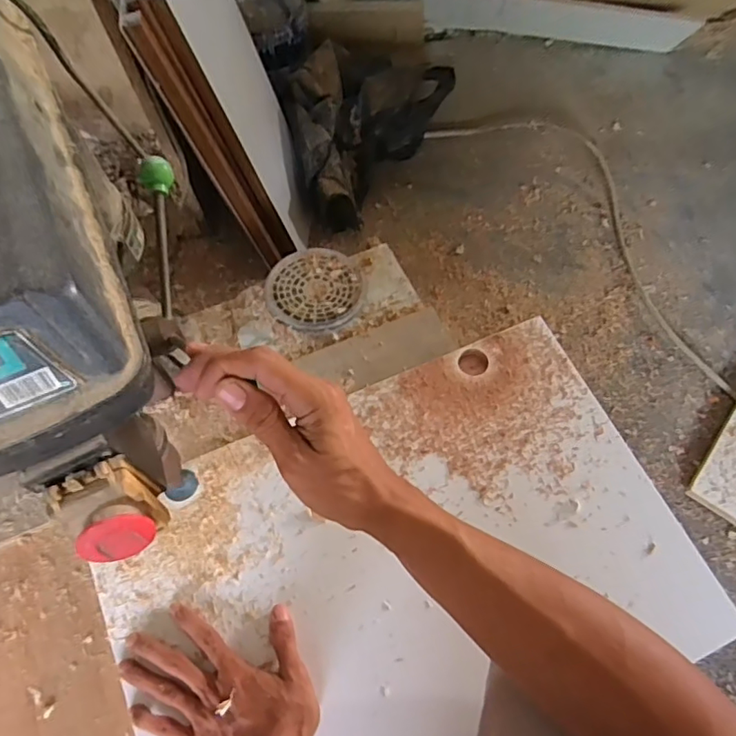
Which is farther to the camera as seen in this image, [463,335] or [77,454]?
[463,335]

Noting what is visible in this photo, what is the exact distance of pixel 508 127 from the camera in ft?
3.693

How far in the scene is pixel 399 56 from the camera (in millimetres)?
1249

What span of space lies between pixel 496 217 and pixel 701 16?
2.144 feet

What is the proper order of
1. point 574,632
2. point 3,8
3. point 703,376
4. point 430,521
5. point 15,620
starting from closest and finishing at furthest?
1. point 574,632
2. point 430,521
3. point 3,8
4. point 15,620
5. point 703,376

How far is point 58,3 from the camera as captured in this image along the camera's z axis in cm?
98.9

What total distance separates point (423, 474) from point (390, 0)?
3.363 ft

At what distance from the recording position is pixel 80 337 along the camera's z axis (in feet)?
0.874

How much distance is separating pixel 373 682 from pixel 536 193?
3.025 ft

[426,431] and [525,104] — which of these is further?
[525,104]

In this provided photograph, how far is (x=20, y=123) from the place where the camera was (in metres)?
0.317

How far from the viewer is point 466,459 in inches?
22.17

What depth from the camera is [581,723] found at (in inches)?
10.83

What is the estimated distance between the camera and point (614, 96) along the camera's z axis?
121.6 cm

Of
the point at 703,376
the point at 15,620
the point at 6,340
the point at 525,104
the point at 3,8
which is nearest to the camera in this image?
the point at 6,340

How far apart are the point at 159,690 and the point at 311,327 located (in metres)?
0.410

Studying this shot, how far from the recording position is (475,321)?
0.947 metres

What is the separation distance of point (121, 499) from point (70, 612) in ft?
1.015

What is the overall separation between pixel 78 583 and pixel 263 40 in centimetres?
89.0

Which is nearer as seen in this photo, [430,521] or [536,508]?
[430,521]

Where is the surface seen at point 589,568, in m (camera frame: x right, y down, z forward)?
(0.220, 0.200, 0.499)

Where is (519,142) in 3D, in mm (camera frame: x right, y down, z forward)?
(299, -424, 1113)

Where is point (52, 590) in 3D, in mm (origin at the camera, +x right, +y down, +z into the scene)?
(-309, 223, 534)
